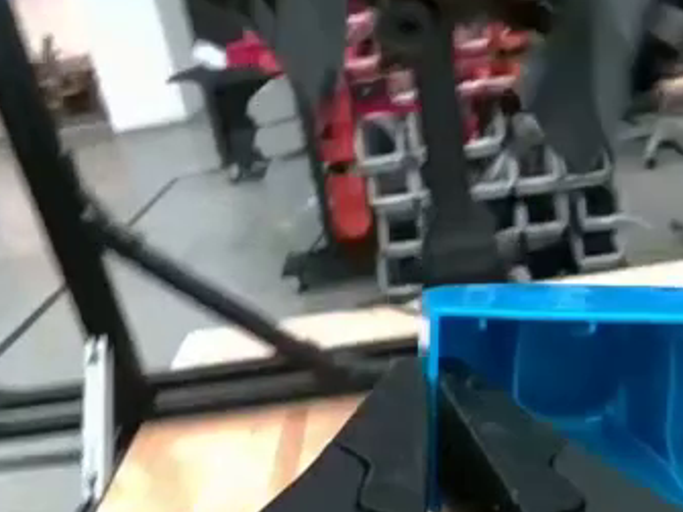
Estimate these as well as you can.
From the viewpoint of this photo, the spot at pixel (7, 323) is 307 cm away.
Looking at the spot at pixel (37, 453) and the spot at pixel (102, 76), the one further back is the spot at pixel (102, 76).
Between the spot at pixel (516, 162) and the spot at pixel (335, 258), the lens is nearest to the spot at pixel (516, 162).
